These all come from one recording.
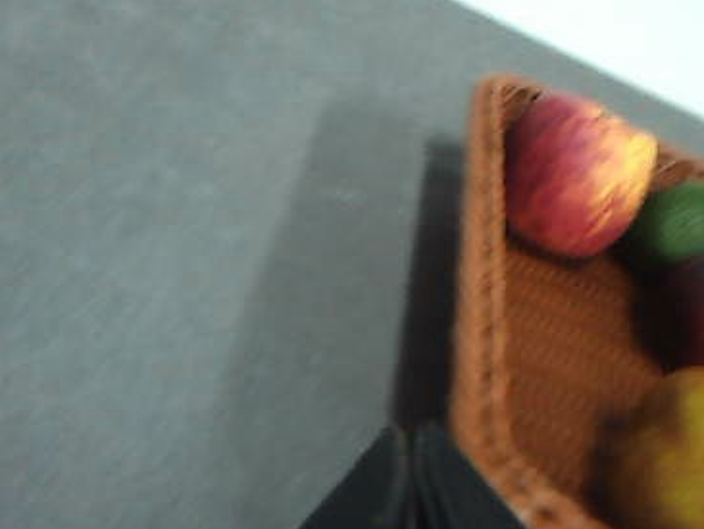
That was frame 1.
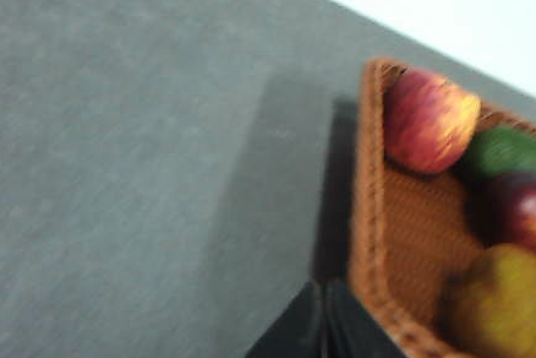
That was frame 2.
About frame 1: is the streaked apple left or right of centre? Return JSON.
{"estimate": "right"}
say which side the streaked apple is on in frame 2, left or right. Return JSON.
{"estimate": "right"}
